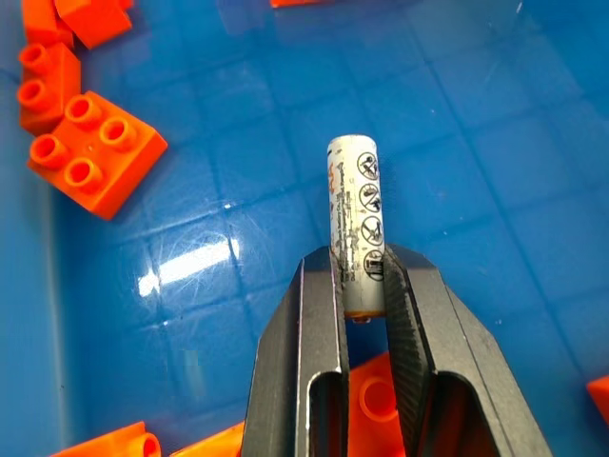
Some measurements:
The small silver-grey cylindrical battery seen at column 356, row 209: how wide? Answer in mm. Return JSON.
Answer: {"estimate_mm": 13}
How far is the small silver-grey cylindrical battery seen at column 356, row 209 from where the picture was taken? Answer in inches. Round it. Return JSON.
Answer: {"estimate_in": 4}
